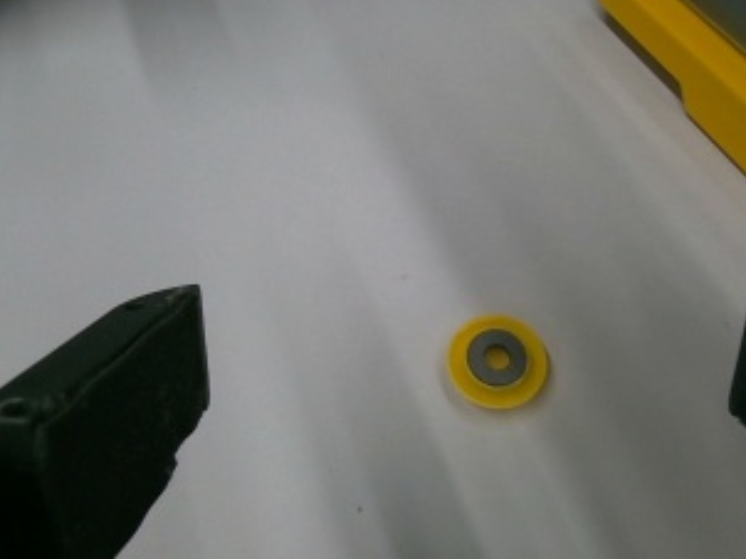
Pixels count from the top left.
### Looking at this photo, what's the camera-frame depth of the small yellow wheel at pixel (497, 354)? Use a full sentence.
In this image, the depth of the small yellow wheel at pixel (497, 354) is roughly 0.163 m.

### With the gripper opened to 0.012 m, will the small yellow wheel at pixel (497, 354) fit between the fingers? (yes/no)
no

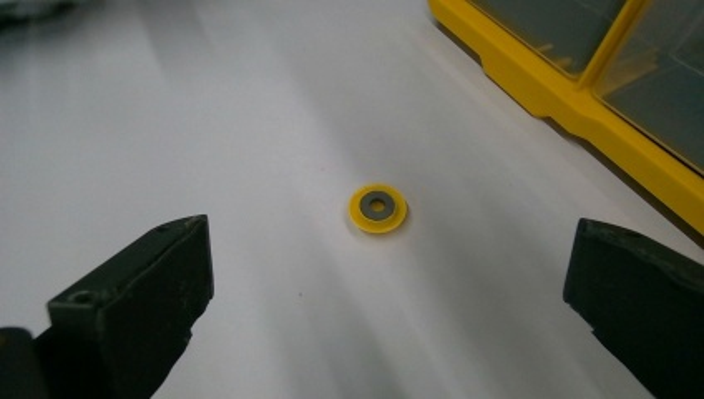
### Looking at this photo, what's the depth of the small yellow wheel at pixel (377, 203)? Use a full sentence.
In this image, the depth of the small yellow wheel at pixel (377, 203) is roughly 0.189 m.

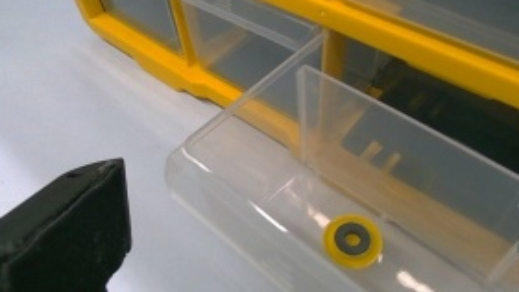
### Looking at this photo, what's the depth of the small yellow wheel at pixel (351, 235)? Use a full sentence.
In this image, the depth of the small yellow wheel at pixel (351, 235) is roughly 0.205 m.

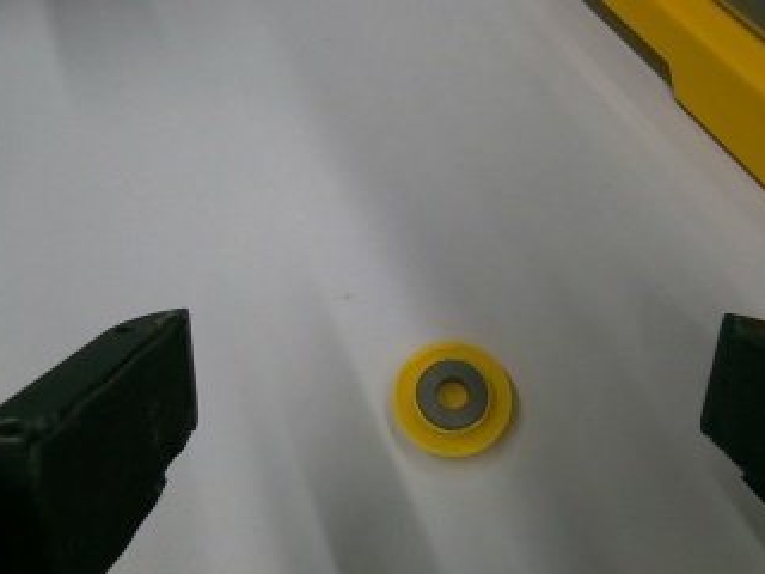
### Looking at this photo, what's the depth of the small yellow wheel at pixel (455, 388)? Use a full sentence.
In this image, the depth of the small yellow wheel at pixel (455, 388) is roughly 0.134 m.

